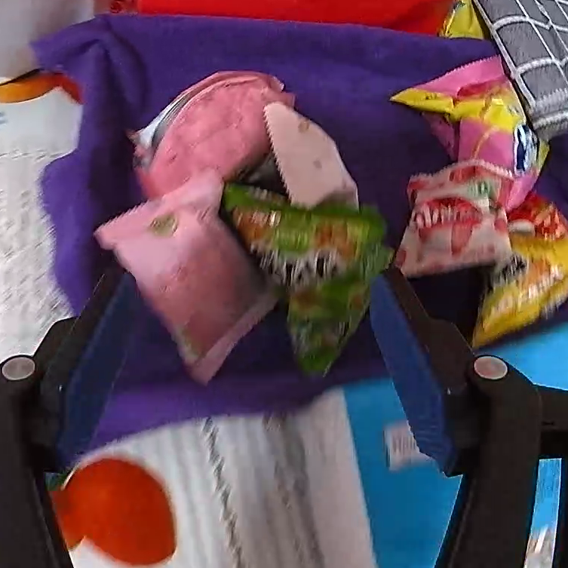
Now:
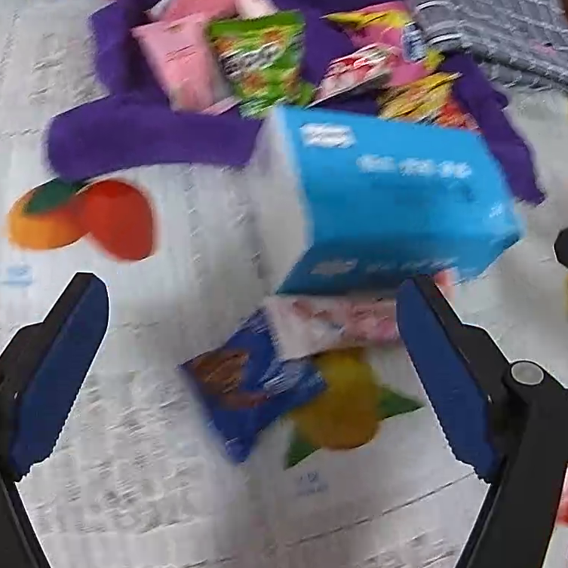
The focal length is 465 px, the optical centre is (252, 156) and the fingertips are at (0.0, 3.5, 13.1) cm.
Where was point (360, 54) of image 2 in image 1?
[458, 188]
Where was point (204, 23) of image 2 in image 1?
[217, 194]
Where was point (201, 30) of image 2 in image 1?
[213, 212]
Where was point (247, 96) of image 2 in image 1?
[292, 313]
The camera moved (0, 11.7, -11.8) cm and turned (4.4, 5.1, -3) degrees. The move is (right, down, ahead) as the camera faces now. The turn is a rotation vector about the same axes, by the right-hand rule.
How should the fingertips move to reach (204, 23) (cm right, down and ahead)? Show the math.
In image 1: (217, 194)
Lens distortion: small
Without the rotation = (217, 194) rotated by (-4.4, -5.1, 3) degrees = (172, 228)
Disparity in y = 228 − 23 = 205 px
Pixels from centre = 228 − 156 = 72 px
Depth = (focal length × move down − pixels from centre × move ahead) / disparity = (465 × 11.7 − 72 × (-11.8)) / 205 = (5440.5 − (-849.6)) / 205 = 6290.1 / 205 = 30.7 cm
Right of the camera ≈ -3.3 cm
Down from the camera ≈ -9.2 cm
Offset = (right, down, depth) − fingertips = (-3.3, -9.2, 30.7) − (0.0, 3.5, 13.1) = (-3.3, -12.7, 17.6) cm
Is that point where the fingertips would close? no
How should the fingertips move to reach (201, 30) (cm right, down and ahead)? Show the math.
In image 1: (213, 212)
Lens distortion: small
Without the rotation = (213, 212) rotated by (-4.4, -5.1, 3) degrees = (166, 246)
Disparity in y = 246 − 30 = 216 px
Pixels from centre = 246 − 156 = 90 px
Depth = (focal length × move down − pixels from centre × move ahead) / disparity = (465 × 11.7 − 90 × (-11.8)) / 216 = (5440.5 − (-1062)) / 216 = 6502.5 / 216 = 30.1 cm
Right of the camera ≈ -3.4 cm
Down from the camera ≈ -8.4 cm
Offset = (right, down, depth) − fingertips = (-3.4, -8.4, 30.1) − (0.0, 3.5, 13.1) = (-3.4, -11.9, 17.0) cm
Is that point where the fingertips would close? no
